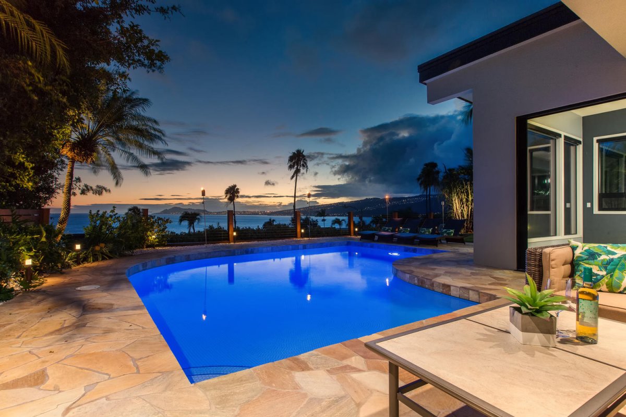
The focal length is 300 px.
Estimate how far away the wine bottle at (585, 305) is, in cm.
148.7
